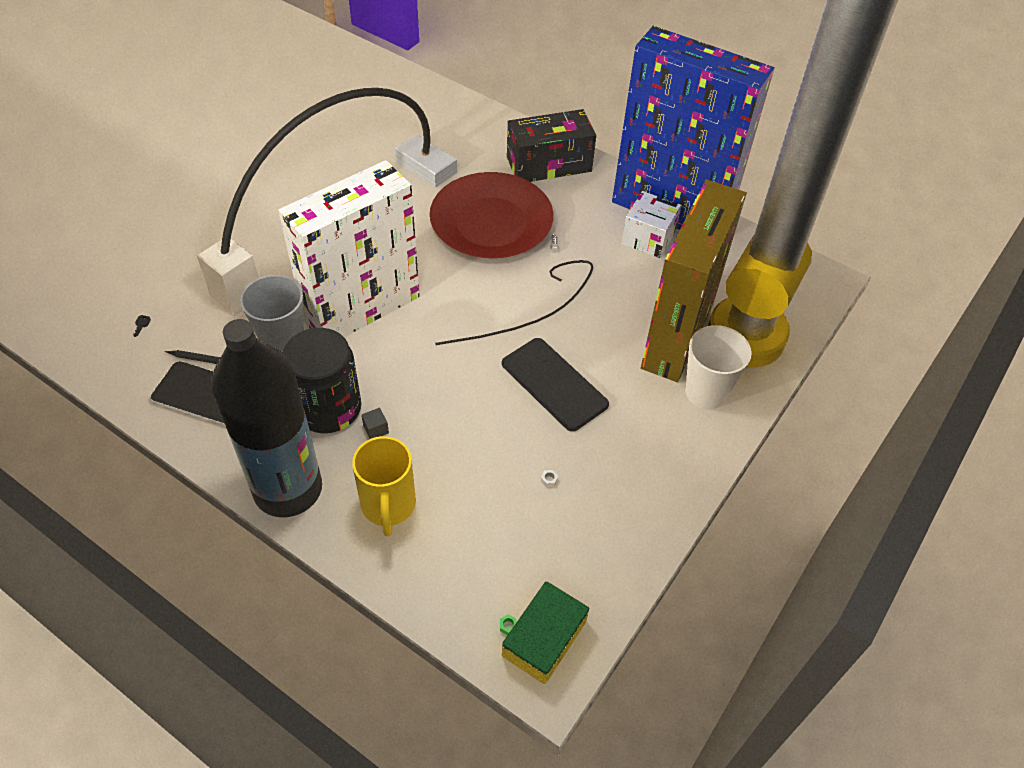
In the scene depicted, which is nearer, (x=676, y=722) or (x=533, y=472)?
(x=533, y=472)

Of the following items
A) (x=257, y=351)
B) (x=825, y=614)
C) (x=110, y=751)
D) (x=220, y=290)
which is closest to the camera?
(x=825, y=614)

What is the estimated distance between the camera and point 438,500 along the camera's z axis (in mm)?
1202

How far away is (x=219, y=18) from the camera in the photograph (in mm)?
1812

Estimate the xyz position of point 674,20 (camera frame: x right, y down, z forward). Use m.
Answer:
(0.529, -1.183, 3.087)

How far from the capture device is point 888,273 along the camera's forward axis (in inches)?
95.92

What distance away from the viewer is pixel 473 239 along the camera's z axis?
4.836 feet

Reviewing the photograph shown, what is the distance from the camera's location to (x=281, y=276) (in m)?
1.290

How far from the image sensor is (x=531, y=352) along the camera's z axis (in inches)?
52.69

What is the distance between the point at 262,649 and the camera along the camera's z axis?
5.907 feet

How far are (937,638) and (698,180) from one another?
41.99 inches

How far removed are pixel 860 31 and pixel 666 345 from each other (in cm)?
46.8

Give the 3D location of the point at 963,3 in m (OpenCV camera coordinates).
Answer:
(1.521, -1.282, 3.196)

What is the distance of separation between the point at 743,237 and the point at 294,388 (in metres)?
0.800

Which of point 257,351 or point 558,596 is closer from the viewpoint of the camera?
point 257,351

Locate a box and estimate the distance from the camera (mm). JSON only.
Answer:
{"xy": [651, 224], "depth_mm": 1426}

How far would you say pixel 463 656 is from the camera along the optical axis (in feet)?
3.551

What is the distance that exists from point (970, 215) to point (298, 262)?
6.719 ft
